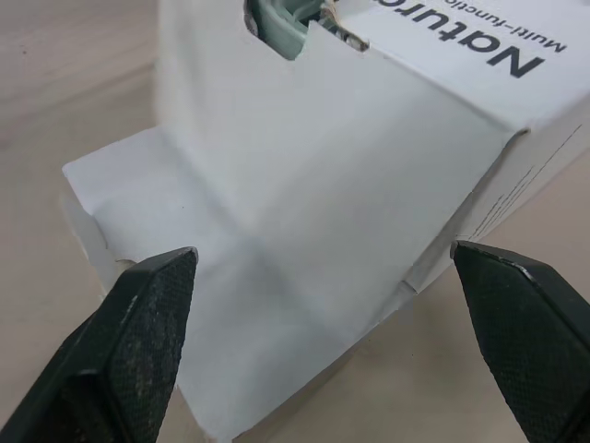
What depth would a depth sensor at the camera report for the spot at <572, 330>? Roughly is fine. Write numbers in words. Fifty-nine millimetres
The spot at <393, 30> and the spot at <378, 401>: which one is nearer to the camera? The spot at <393, 30>
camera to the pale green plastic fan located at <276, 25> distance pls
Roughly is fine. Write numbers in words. One hundred six millimetres
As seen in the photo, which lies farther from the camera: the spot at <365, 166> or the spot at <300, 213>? The spot at <300, 213>
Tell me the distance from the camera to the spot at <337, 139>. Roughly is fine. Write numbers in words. One hundred millimetres
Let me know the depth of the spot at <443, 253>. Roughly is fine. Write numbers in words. One hundred five millimetres
